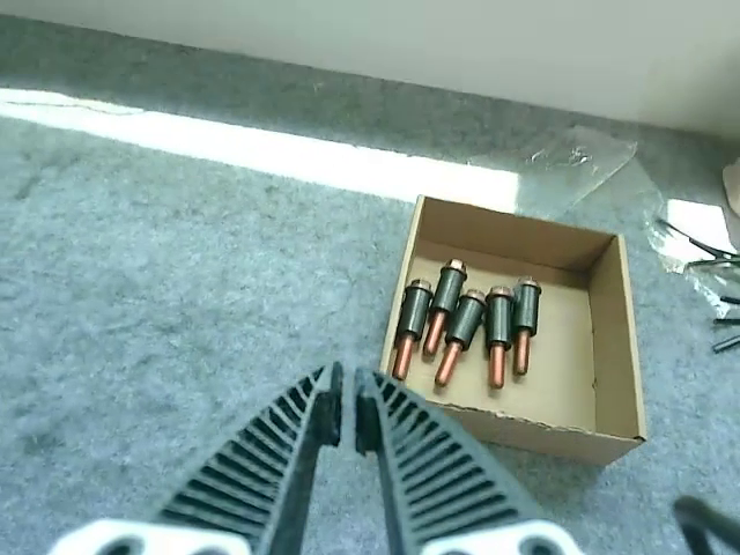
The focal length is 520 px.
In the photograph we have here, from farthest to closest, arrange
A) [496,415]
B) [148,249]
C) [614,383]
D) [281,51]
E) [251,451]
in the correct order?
[281,51] → [148,249] → [614,383] → [496,415] → [251,451]

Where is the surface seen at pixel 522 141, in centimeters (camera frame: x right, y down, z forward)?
(13.2, -13.0, 49.7)

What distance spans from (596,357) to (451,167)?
0.679 ft

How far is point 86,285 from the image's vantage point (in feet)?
1.182

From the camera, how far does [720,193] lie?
18.77 inches

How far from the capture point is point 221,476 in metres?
0.089

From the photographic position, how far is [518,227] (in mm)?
380

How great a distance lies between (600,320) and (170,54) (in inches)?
18.69

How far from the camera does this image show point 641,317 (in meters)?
0.387

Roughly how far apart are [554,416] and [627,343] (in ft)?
0.210

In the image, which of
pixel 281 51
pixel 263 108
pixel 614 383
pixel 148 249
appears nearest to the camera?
pixel 614 383

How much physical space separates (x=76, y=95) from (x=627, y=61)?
1.667 ft

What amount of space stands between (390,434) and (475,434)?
0.217m

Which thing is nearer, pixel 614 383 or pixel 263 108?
pixel 614 383

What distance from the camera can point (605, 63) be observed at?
0.491m

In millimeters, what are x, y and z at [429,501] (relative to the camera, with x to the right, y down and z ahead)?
(7, 36, 85)

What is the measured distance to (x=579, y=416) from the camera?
1.097 ft

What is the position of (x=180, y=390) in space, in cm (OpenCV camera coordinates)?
(-12.5, 6.9, 32.2)

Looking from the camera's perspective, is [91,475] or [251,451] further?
[91,475]

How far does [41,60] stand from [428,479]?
587 mm

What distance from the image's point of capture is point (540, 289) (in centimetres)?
37.0

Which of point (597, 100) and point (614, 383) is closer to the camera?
point (614, 383)

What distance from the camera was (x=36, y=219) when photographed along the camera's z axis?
15.35 inches
